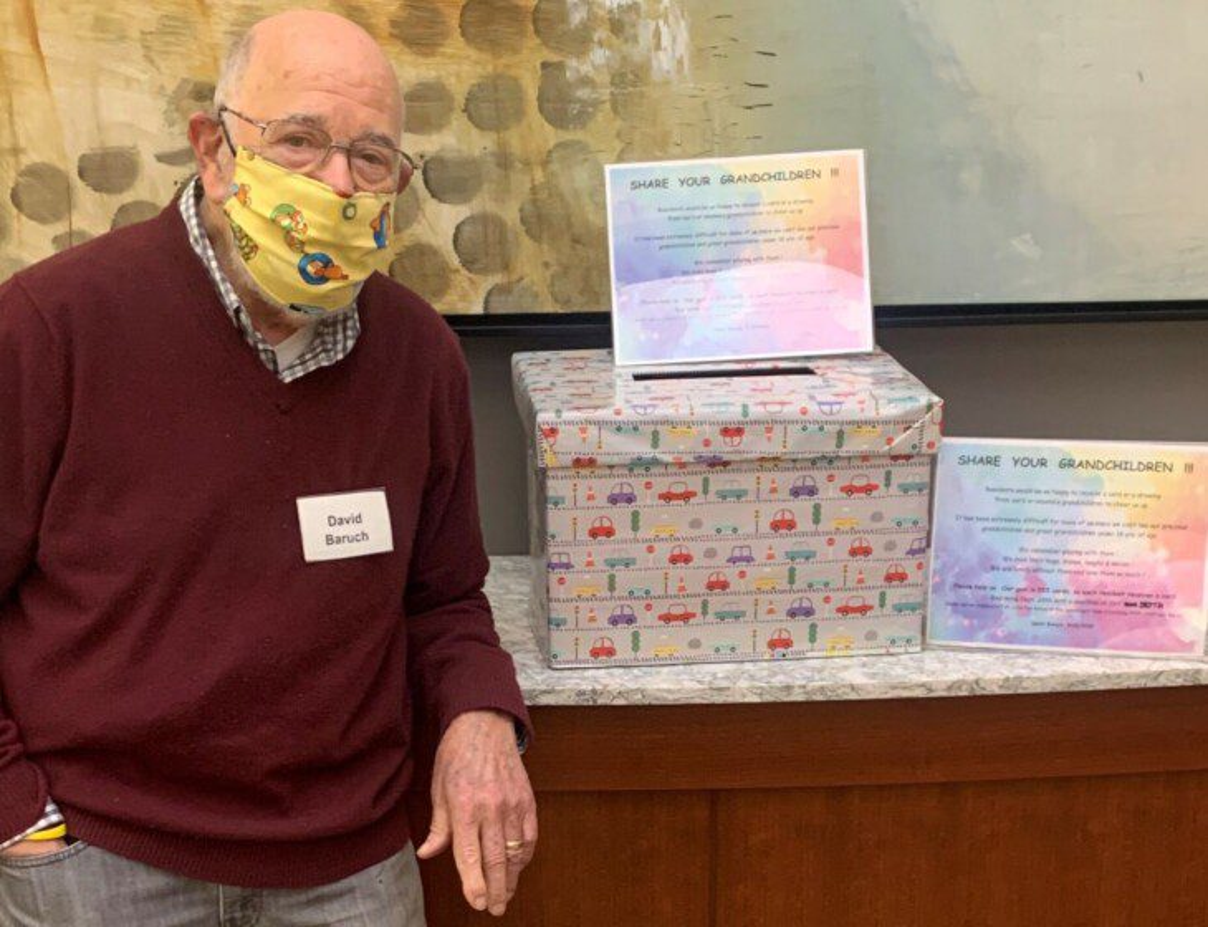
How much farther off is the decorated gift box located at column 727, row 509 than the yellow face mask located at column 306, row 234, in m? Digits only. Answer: 0.29
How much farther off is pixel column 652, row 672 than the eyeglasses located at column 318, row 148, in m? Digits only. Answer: 0.32
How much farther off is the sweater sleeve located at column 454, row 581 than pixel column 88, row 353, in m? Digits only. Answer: 0.24
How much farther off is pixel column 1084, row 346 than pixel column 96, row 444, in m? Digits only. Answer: 0.62
